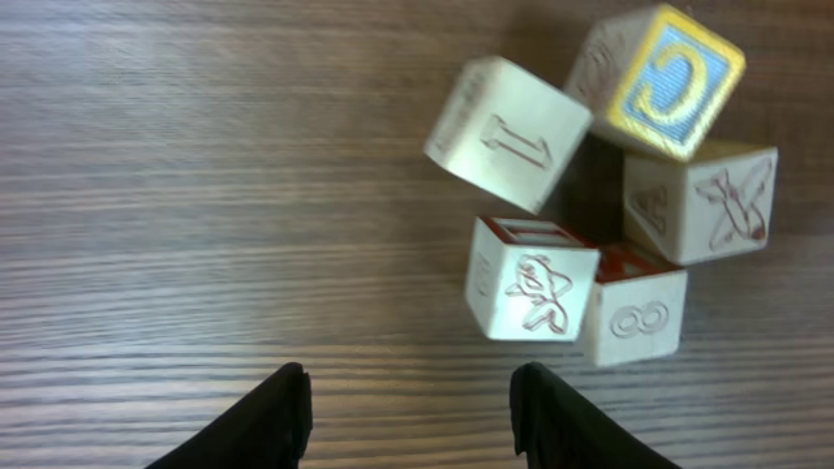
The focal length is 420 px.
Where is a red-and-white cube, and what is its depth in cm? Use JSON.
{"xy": [635, 305], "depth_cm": 12.8}
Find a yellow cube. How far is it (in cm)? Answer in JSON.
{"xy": [656, 73], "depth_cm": 10.6}
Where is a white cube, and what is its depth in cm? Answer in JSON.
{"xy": [508, 134], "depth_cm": 10.6}
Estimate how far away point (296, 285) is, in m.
0.145
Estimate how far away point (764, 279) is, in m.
0.170
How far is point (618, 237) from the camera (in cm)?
15.3
